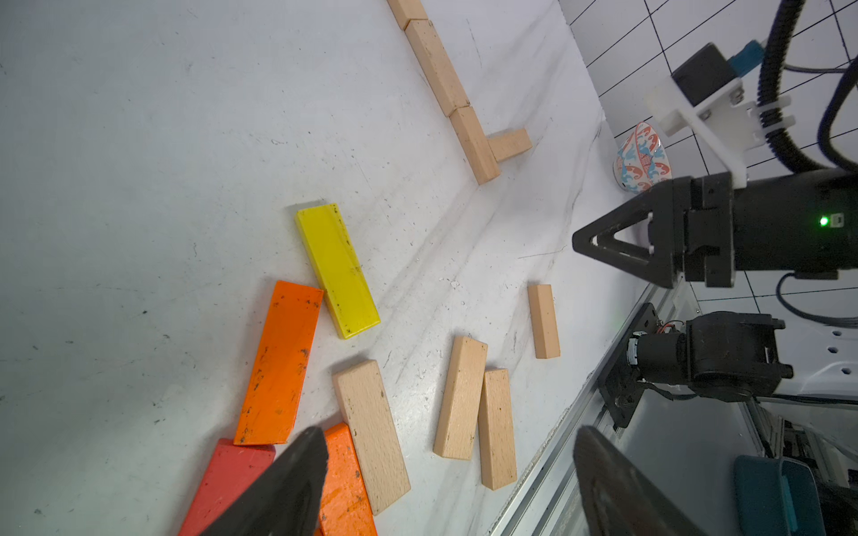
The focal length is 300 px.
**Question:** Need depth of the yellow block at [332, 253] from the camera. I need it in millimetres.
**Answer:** 211 mm

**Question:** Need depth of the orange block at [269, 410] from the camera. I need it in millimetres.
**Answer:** 175 mm

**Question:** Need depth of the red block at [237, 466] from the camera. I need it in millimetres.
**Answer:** 162 mm

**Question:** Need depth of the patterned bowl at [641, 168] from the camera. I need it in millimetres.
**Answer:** 470 mm

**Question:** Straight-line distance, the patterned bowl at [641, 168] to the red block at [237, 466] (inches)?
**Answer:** 22.7 in

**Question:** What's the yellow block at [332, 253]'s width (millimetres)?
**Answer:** 30 mm

